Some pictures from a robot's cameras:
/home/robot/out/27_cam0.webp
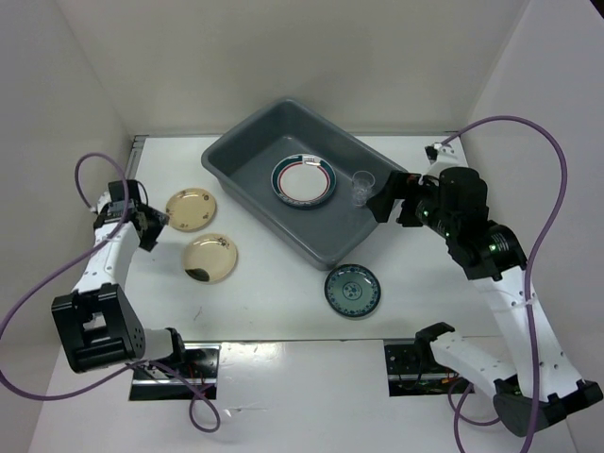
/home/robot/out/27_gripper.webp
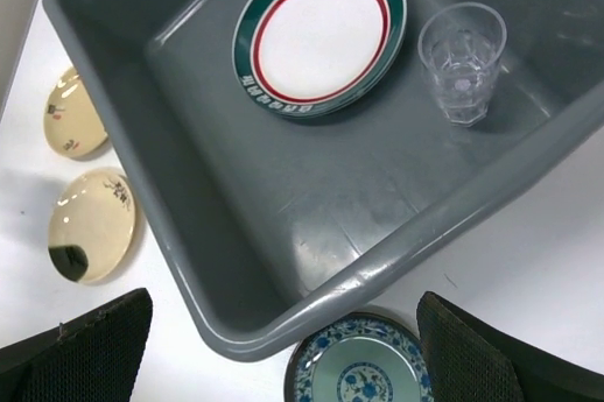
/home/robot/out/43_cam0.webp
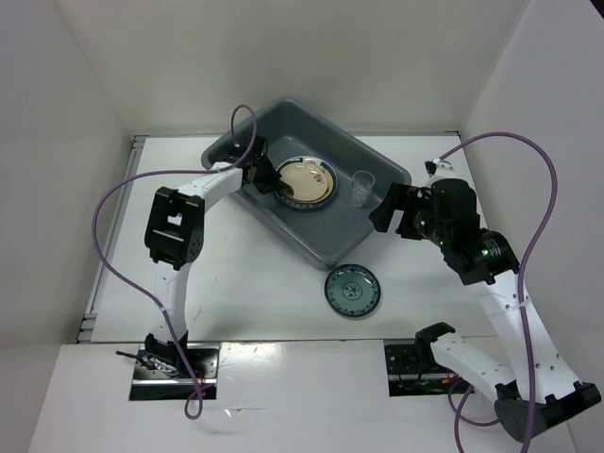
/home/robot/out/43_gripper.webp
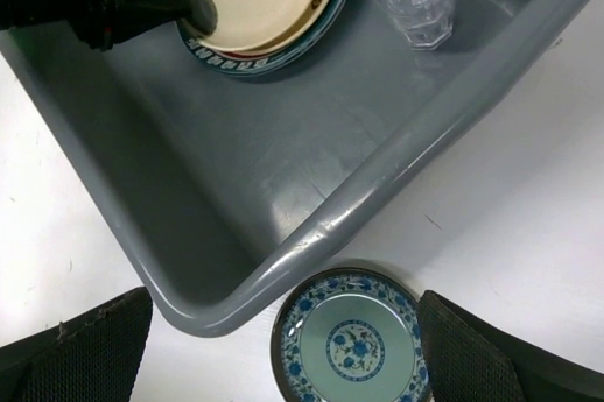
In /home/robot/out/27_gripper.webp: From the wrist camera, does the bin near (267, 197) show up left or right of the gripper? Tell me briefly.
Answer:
Left, no doubt.
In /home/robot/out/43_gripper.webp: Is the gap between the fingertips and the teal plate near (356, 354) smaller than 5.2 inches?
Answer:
no
